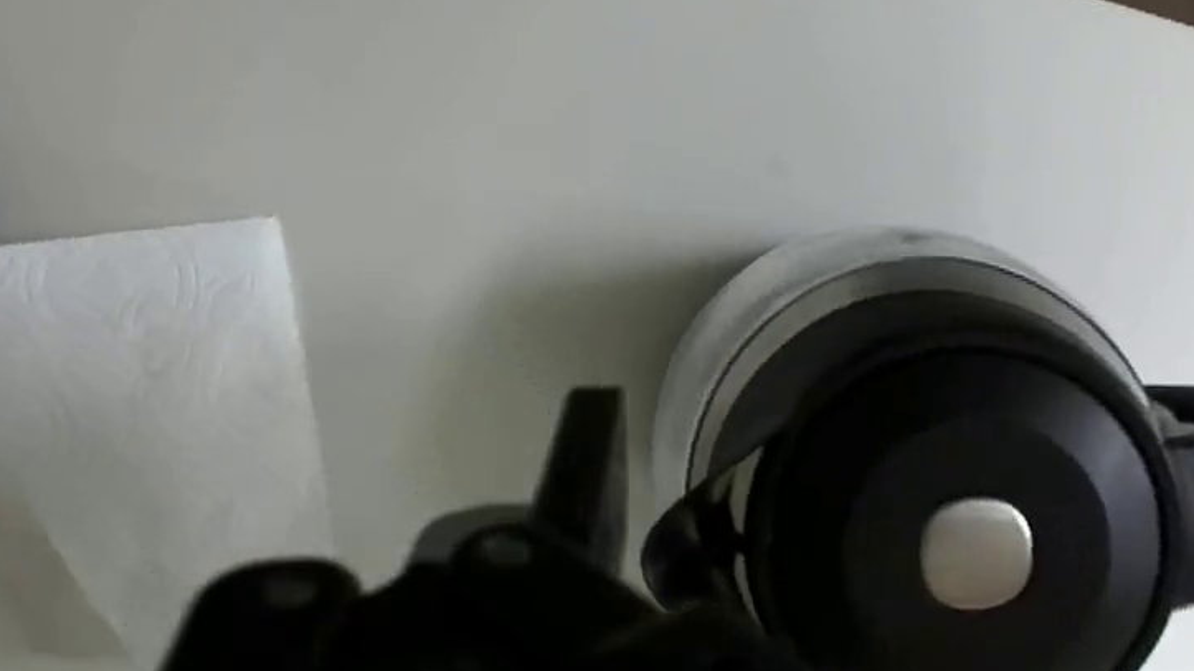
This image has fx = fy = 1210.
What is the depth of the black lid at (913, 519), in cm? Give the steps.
True size ≈ 9.8 cm
Edges: (747, 518), (1163, 521)
Size in pixels = sqrt((1163 - 747)^2 + (521 - 518)^2) = 416 px
Depth = focal length * true size / size in pixels = 1210 * 9.8 / 416 = 28.5 cm
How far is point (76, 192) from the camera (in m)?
0.498
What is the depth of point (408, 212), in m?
0.498
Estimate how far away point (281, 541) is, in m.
0.498
